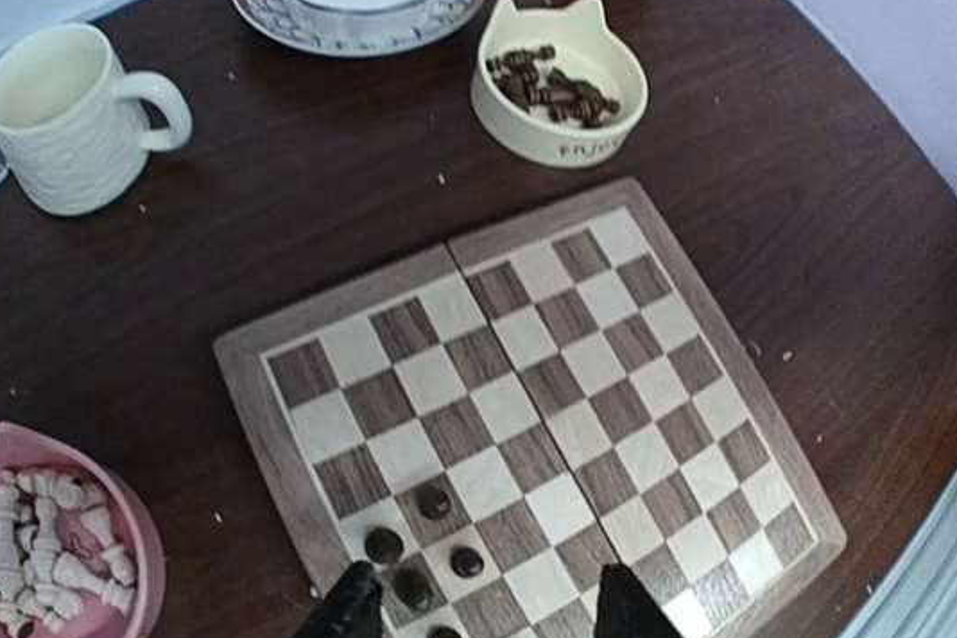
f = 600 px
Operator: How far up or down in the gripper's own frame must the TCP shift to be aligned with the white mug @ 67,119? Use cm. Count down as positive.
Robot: -5.5
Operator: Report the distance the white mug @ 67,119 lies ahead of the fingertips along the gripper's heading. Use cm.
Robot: 22.0
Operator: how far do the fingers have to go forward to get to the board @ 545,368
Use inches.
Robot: 8.5
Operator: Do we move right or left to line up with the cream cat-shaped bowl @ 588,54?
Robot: right
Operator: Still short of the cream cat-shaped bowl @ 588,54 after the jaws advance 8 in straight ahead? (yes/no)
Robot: yes
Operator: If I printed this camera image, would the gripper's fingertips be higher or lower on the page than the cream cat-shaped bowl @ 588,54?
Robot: lower
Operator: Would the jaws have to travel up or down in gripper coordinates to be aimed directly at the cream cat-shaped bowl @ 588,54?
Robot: up
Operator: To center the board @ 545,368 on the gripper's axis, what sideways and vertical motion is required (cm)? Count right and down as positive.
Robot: [+3.0, +9.3]
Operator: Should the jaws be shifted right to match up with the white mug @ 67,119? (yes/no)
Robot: no
